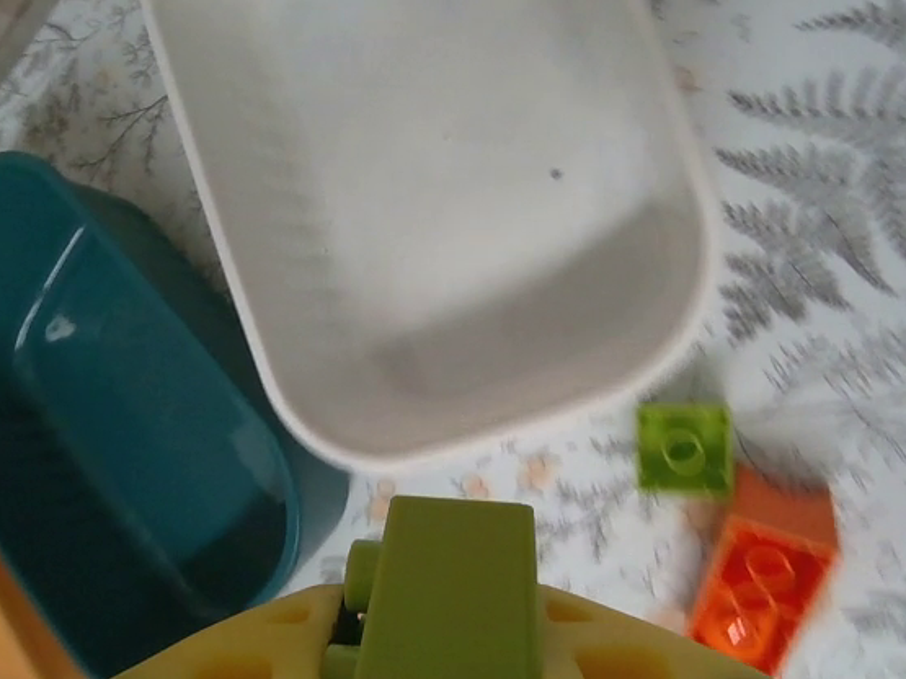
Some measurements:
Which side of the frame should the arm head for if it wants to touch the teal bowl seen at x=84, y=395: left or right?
left
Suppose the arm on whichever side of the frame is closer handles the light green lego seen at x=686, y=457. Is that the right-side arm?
yes
